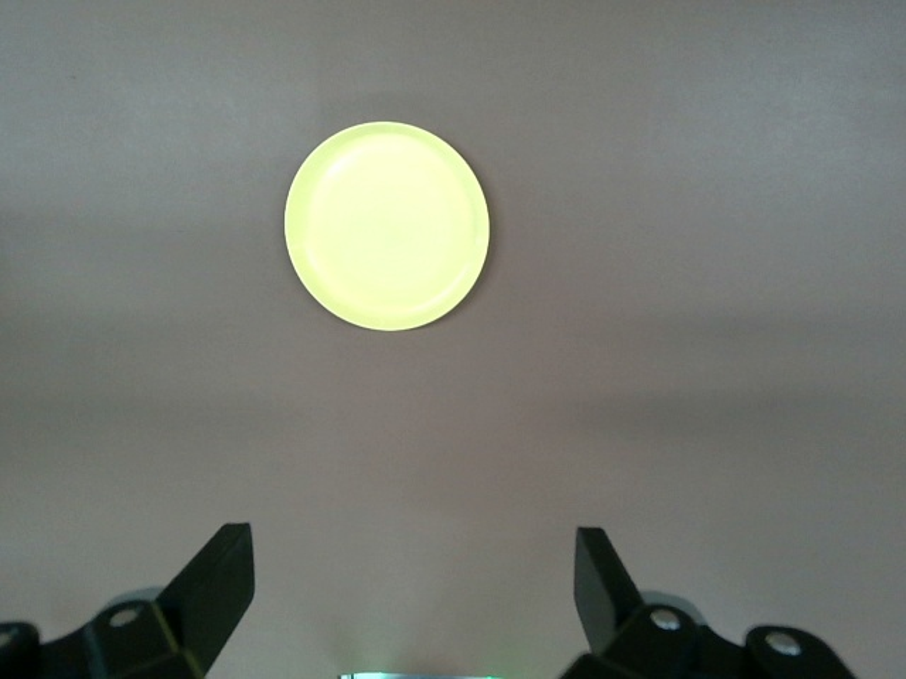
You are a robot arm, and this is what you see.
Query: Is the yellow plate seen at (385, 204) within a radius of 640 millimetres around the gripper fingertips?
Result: Yes
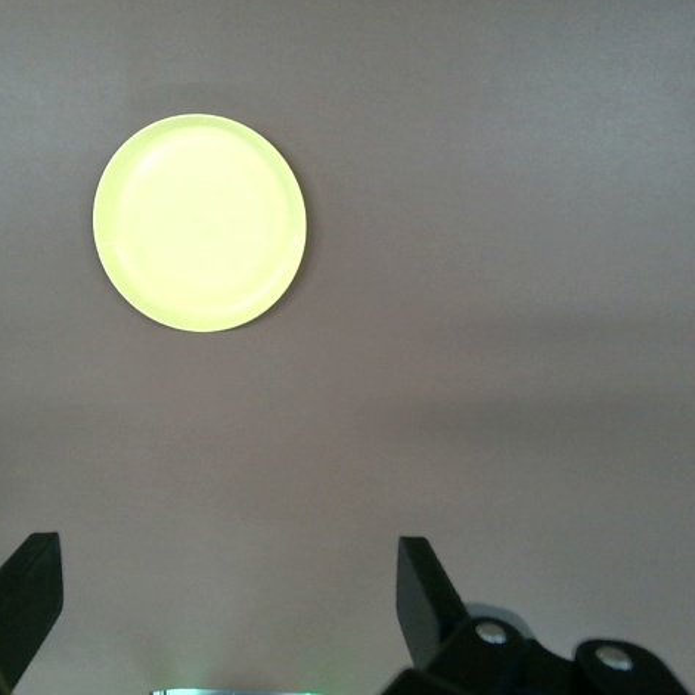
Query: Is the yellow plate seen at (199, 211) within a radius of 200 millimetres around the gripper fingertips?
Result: No
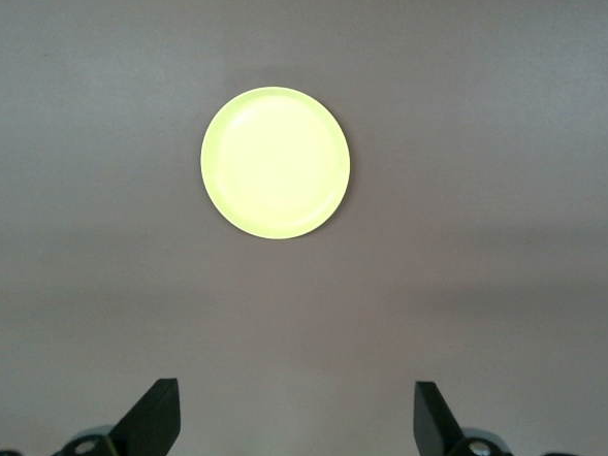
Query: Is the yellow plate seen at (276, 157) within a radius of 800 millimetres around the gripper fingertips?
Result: Yes
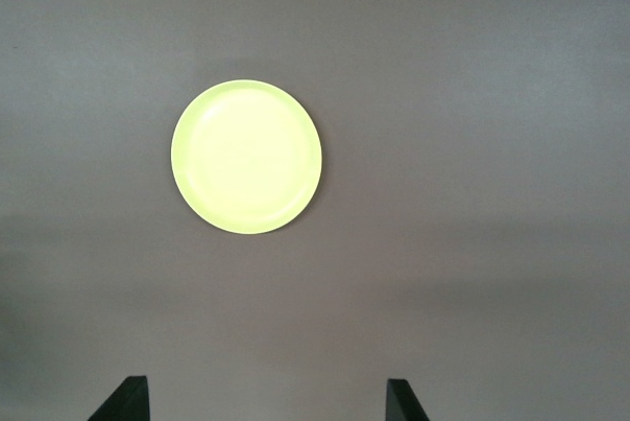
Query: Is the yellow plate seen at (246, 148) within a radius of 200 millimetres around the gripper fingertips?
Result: No
